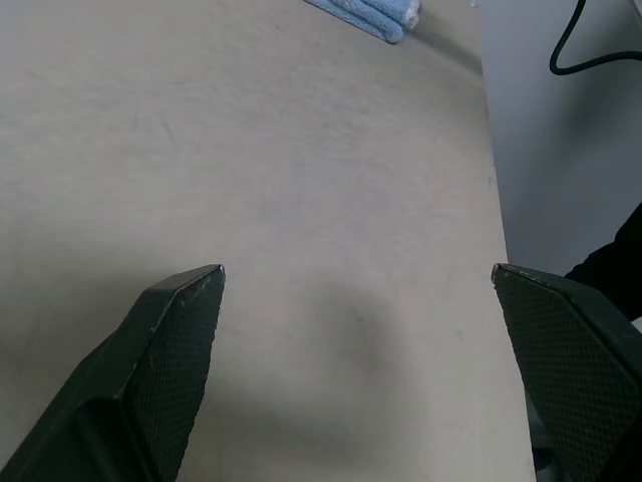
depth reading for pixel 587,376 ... 6.6 cm
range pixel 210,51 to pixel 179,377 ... 21.0 cm
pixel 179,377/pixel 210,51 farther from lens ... pixel 210,51
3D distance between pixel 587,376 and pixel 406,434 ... 6.7 cm
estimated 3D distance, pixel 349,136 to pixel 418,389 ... 14.3 cm
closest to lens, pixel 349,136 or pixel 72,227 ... pixel 72,227
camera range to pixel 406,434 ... 12.0 cm
